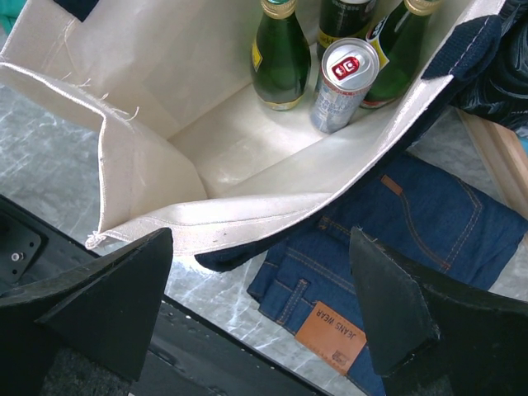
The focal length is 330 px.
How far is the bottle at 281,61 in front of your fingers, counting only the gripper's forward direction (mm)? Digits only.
220

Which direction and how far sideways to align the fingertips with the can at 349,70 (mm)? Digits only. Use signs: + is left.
-75

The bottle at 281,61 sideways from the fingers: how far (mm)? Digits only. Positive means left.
-15

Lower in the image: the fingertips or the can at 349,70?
the fingertips

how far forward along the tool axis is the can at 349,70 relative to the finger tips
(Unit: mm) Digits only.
193

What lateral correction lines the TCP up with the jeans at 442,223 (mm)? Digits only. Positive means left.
-206

